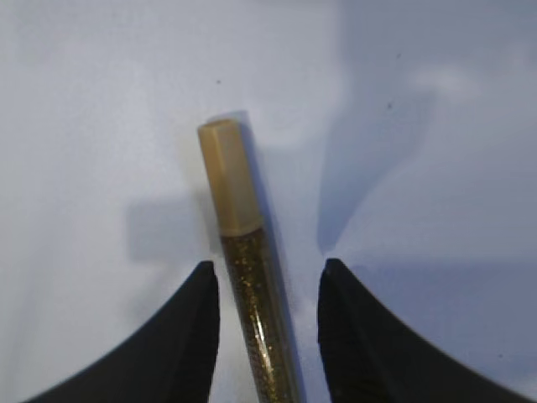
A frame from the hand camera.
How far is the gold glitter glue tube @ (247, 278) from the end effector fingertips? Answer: approximately 7 millimetres
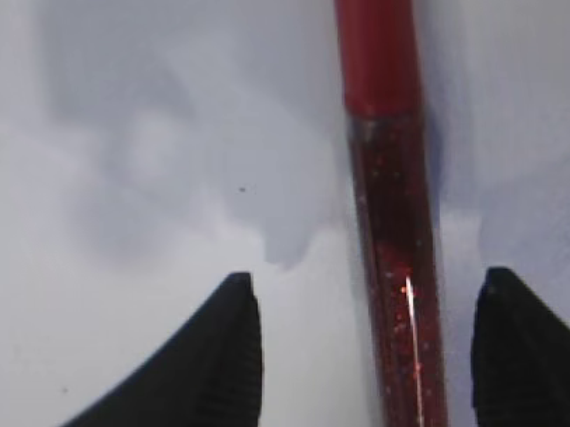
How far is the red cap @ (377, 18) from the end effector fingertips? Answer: approximately 47 millimetres
